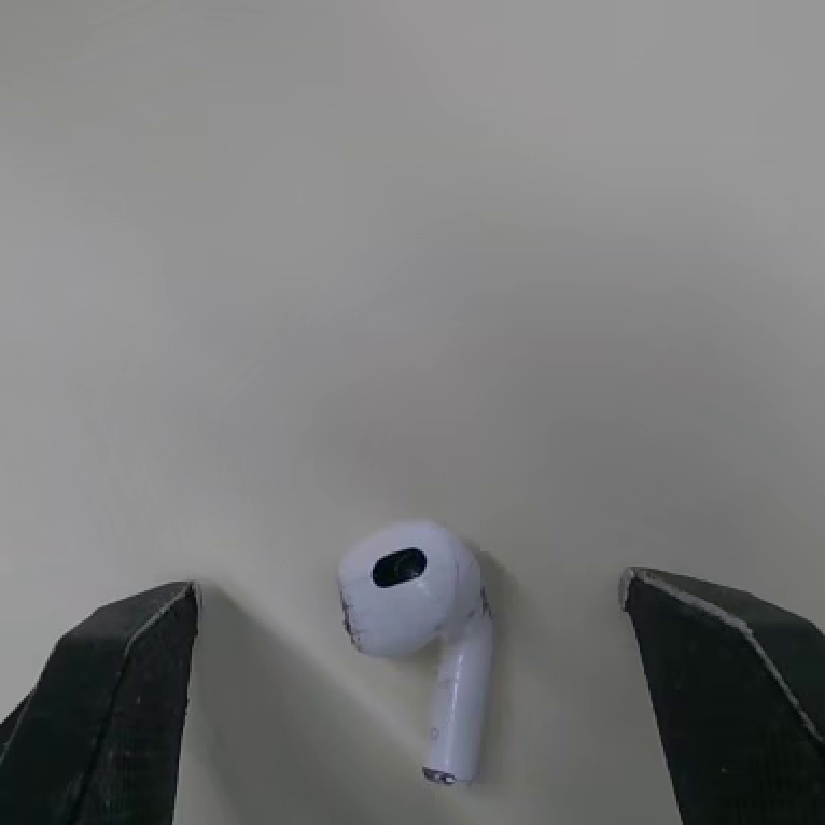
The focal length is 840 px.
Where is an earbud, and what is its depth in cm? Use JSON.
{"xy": [412, 586], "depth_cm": 9.7}
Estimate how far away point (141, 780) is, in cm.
7.5
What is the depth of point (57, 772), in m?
0.063
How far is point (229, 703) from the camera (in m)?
0.103
